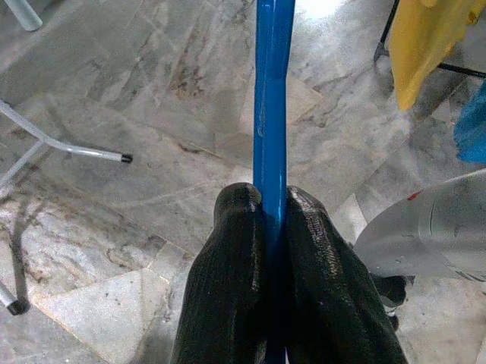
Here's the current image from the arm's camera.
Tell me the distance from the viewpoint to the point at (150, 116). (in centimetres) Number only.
106.4

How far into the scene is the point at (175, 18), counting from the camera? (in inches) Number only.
53.0

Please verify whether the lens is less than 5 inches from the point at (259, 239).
Yes.

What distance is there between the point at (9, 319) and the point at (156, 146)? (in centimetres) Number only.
59.3

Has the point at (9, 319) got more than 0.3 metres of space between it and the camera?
Yes.

